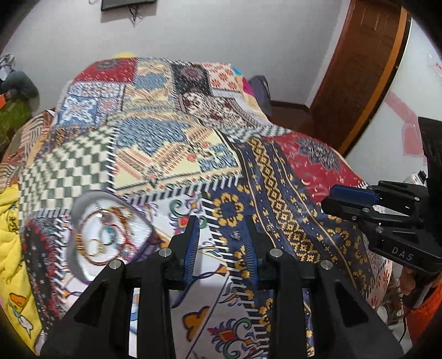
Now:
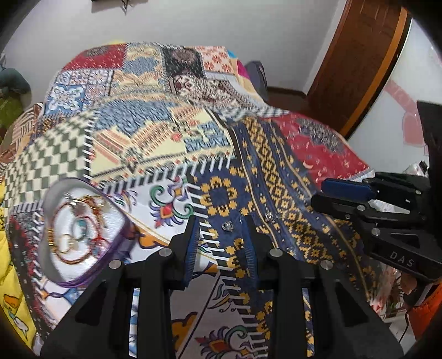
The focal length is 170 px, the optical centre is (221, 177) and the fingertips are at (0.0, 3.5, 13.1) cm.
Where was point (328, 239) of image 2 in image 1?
[321, 246]
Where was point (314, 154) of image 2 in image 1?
[312, 172]
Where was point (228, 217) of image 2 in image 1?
[235, 227]
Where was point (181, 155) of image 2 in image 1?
[196, 174]
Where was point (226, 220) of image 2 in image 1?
[234, 230]
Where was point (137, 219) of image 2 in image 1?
[158, 228]
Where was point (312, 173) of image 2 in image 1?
[309, 189]
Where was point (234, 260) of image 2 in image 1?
[241, 262]
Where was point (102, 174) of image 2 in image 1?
[125, 187]
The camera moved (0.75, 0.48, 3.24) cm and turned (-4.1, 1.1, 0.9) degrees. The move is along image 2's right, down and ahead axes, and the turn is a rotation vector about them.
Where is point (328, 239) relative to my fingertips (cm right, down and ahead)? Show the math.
In image 1: (321, 246)
Lens distortion: too large to triangulate
Depth ≈ 15.0 cm
Right of the camera ≈ 11.6 cm
Down from the camera ≈ 6.8 cm
From the fingertips = (right, down, depth) - fingertips = (11.6, 6.8, 15.0) - (0.0, 3.5, 13.1) = (11.6, 3.3, 1.9) cm
Between the fingers? no
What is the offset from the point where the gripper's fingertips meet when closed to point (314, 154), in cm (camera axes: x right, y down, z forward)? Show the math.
In image 1: (312, 172)
Lens distortion: too large to triangulate
Depth ≈ 22.1 cm
Right of the camera ≈ 13.6 cm
Down from the camera ≈ -3.5 cm
From the fingertips = (right, down, depth) - fingertips = (13.6, -3.5, 22.1) - (0.0, 3.5, 13.1) = (13.6, -7.0, 9.0) cm
Between the fingers? no
